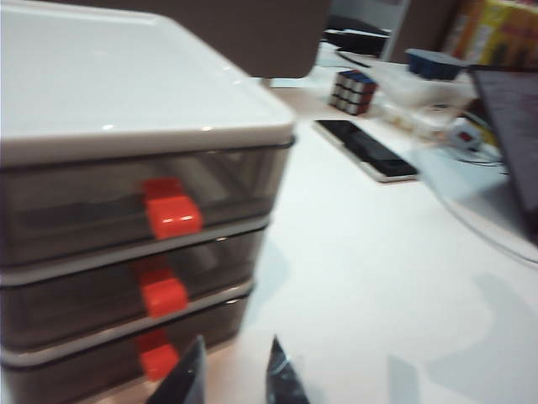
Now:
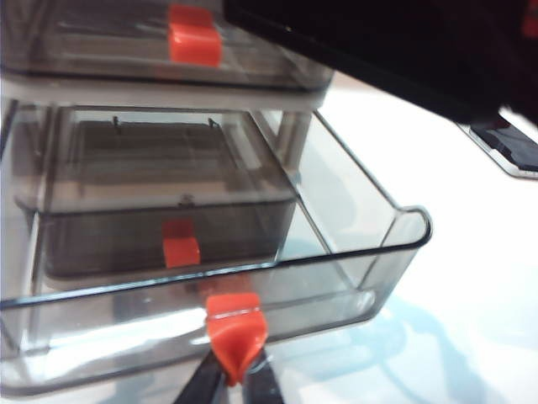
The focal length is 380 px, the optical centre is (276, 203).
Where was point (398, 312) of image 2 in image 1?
[352, 331]
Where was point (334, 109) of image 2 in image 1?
hidden
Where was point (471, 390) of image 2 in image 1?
[412, 374]
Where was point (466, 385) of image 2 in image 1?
[408, 372]
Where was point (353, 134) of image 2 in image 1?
hidden
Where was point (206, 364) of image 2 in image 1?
on the gripper
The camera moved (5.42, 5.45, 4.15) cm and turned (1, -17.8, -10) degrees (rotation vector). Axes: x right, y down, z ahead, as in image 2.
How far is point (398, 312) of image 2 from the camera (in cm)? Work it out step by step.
Match in image 1: (352, 331)
Lens distortion: small
With the camera's turn undone = (352, 331) rotated by (-1, 17.8, 10) degrees = (459, 377)
Shift in y = 377 - 312 = 65 px
Pixels from centre = 377 - 203 = 174 px
Depth = (focal length * move down - pixels from centre * move ahead) / shift = (380 * 5.45 - 174 * 4.15) / 65 = (2071 - 722.1) / 65 = 1348.9 / 65 = 20.8 cm
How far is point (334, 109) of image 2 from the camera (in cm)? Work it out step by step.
Match in image 1: hidden, so can't triangulate
Depth by eye: about 42.0 cm
